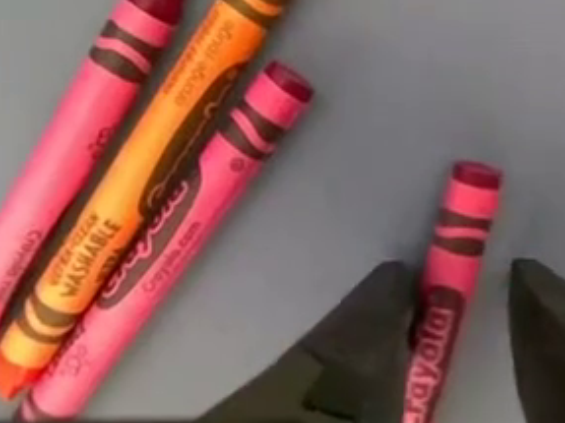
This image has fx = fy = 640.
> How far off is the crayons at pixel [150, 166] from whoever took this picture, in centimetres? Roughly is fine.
10
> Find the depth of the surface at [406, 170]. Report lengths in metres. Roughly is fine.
0.10
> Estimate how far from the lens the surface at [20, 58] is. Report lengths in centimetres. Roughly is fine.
10
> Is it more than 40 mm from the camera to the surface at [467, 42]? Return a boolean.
True
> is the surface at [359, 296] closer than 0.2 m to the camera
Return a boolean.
True
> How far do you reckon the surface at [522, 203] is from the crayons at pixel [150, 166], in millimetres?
58
